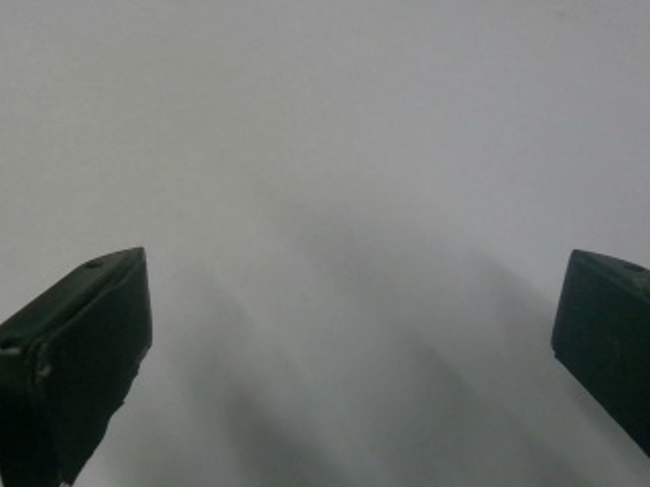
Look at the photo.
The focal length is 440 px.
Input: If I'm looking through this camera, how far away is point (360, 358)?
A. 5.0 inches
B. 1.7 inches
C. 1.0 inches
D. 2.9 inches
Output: A
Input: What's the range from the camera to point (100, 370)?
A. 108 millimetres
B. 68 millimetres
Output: B
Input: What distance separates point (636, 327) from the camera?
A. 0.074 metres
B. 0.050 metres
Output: A
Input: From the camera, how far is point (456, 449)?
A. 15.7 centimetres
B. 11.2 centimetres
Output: B
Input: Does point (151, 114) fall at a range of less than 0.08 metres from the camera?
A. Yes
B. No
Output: B
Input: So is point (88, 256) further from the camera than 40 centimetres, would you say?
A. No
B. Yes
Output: A
